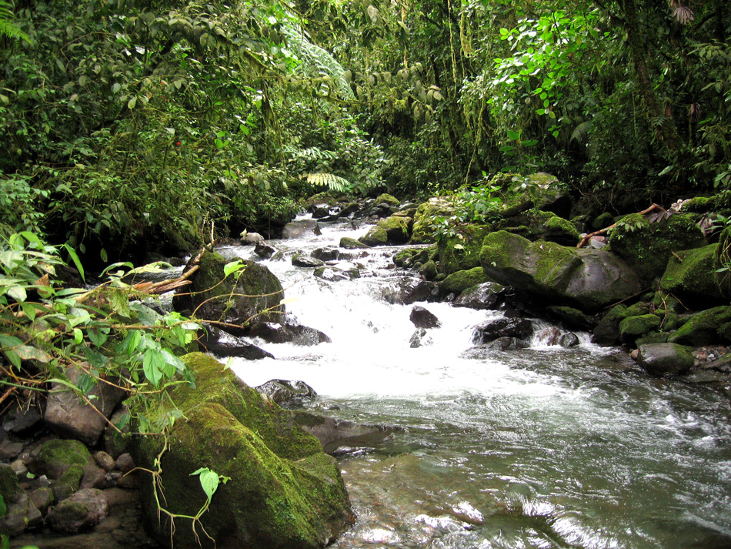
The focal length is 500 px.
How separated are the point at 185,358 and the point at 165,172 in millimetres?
2655

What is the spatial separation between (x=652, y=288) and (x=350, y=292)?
4723 mm

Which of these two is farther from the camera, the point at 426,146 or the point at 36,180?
the point at 426,146

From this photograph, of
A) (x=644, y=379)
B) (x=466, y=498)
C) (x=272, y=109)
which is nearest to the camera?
(x=466, y=498)

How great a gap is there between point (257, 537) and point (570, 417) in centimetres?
322

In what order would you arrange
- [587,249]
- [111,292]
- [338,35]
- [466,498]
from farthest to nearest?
[587,249], [338,35], [466,498], [111,292]

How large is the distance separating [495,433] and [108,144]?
5.32 metres

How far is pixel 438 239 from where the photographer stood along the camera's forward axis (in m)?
9.78

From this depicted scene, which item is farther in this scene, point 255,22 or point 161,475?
point 255,22

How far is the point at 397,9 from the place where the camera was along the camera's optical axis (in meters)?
3.57

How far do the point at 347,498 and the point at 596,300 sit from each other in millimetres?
5416

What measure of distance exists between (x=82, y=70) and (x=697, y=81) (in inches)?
305

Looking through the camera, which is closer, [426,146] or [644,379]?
[644,379]

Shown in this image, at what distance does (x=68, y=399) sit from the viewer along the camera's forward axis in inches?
137

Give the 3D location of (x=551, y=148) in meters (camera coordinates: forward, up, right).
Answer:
(11.75, 2.94, 4.33)

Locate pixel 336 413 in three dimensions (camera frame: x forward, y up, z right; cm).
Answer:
(474, -131, -27)

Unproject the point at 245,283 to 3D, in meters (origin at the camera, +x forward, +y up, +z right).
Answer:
(7.77, -0.14, -1.84)

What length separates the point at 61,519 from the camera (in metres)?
2.74

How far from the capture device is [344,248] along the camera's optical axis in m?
12.8

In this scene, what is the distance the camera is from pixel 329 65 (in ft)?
21.6

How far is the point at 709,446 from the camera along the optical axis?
3945 millimetres

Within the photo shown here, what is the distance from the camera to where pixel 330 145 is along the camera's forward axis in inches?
538

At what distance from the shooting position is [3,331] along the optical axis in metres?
2.02
